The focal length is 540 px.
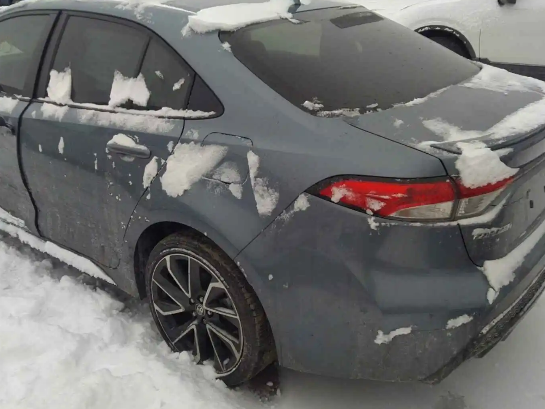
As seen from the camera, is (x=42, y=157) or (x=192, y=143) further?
(x=42, y=157)

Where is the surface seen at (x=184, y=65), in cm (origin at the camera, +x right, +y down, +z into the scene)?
(-39, -62, 234)

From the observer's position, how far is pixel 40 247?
123 inches

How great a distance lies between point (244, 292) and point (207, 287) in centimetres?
26

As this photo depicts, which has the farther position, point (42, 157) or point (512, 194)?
point (42, 157)

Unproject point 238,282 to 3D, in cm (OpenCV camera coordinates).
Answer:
(-14, 32, 222)

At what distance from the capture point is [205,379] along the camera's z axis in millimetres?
2498

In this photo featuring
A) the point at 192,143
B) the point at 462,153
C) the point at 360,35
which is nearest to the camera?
the point at 462,153

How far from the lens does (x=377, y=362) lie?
2.01 metres

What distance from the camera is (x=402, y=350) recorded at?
195 centimetres

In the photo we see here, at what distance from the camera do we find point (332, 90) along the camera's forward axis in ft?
7.18

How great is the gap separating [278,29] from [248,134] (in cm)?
71

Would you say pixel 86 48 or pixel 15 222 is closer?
pixel 86 48

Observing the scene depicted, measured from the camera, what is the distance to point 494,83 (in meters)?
2.58

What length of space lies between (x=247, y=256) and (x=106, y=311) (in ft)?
4.01

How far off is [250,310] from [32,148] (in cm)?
157

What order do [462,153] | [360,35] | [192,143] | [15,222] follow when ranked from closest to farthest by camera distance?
1. [462,153]
2. [192,143]
3. [360,35]
4. [15,222]

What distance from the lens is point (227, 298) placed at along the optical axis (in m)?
2.33

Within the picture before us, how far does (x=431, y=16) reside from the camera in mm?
6293

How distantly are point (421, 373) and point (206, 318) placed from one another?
0.96 metres

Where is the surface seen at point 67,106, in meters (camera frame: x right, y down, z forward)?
(-1.07, -0.51, 2.71)

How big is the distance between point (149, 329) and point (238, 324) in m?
0.75

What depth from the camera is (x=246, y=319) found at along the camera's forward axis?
7.38 feet
